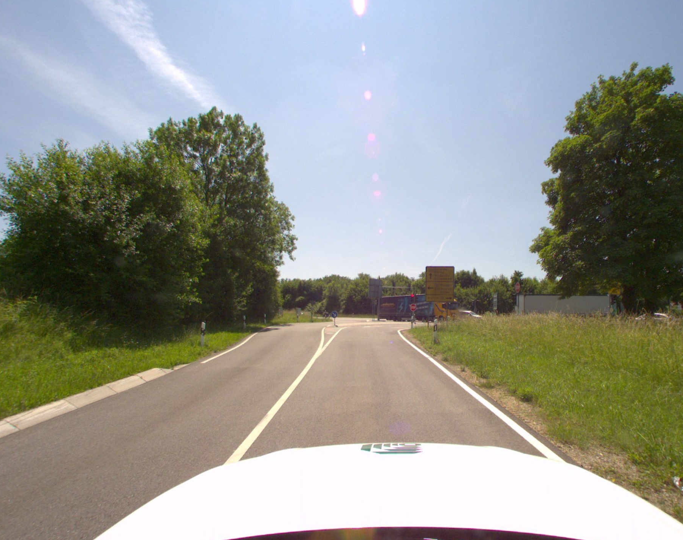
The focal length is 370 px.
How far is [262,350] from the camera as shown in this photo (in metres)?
13.1

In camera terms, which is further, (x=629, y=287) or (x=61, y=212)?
(x=629, y=287)

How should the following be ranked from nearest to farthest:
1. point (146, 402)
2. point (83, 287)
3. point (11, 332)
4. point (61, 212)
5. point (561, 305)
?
point (146, 402), point (11, 332), point (61, 212), point (83, 287), point (561, 305)

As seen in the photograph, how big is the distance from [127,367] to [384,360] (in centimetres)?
628

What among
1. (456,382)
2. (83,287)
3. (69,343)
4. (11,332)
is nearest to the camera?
(456,382)

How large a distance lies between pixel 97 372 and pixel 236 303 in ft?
74.9

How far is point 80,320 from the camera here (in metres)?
13.6

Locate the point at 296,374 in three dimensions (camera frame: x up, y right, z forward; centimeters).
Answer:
(-230, -96, 816)

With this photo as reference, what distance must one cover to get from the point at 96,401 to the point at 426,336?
12905mm

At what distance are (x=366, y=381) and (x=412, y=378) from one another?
3.17ft

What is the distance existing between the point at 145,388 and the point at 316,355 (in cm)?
491

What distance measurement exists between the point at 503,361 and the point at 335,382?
5.17 metres

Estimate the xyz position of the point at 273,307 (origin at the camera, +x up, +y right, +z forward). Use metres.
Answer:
(-4.56, -7.89, 45.51)

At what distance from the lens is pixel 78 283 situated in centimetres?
1558

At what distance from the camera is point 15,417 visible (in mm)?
5394

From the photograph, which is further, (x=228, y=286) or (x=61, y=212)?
(x=228, y=286)

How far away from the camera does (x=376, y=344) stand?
14.3 meters

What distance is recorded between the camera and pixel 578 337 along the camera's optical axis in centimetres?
1036

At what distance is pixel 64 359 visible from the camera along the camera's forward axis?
10490 millimetres

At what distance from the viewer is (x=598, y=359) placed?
25.4 feet

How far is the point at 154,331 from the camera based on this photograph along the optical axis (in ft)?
59.1

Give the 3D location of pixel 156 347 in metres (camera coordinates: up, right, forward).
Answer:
(-2.57, -5.99, 12.82)
